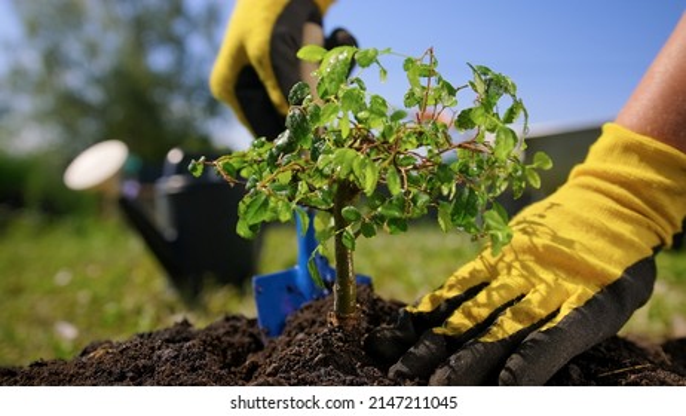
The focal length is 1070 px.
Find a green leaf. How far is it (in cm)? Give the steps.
Location: (334, 70)
Opposite edges: (321, 97), (346, 46)
Span in pixels = sqrt((346 - 321)^2 + (97 - 46)^2) = 57 px
Actual span: about 3.5 cm
Depth = focal length * actual span / span in pixels = 1070 * 3.5 / 57 = 65.7 cm
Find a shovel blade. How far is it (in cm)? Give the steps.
Location: (276, 299)
Opposite edges: (265, 335), (288, 269)
Span in pixels = sqrt((288 - 265)^2 + (335 - 269)^2) = 70 px
Actual span: about 6.1 cm
Depth = focal length * actual span / span in pixels = 1070 * 6.1 / 70 = 93.2 cm
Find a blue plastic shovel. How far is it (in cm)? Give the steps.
Location: (293, 284)
Opposite edges: (259, 324), (318, 242)
Span in pixels = sqrt((318 - 259)^2 + (324 - 242)^2) = 101 px
Actual span: about 8.9 cm
Depth = focal length * actual span / span in pixels = 1070 * 8.9 / 101 = 94.3 cm
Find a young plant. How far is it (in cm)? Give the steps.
Location: (386, 159)
Opposite edges: (193, 171), (547, 156)
Span in pixels = sqrt((547 - 193)^2 + (171 - 156)^2) = 354 px
Actual span: about 23.0 cm
Depth = focal length * actual span / span in pixels = 1070 * 23.0 / 354 = 69.5 cm
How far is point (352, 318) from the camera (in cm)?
77.9
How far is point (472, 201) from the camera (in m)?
0.68
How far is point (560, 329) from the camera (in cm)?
73.7
